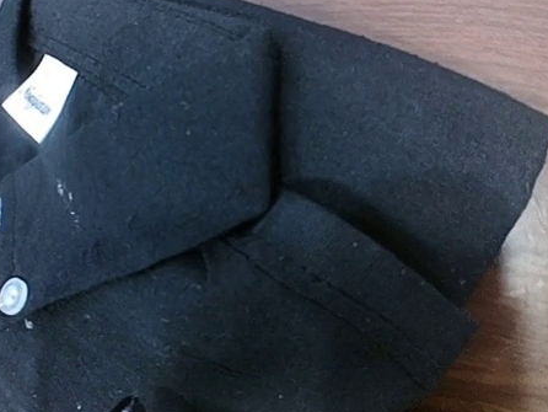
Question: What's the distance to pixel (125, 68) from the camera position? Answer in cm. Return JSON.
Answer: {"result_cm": 11.7}

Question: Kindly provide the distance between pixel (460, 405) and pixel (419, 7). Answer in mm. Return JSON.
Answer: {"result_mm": 104}

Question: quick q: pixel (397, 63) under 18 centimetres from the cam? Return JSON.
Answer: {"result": true}

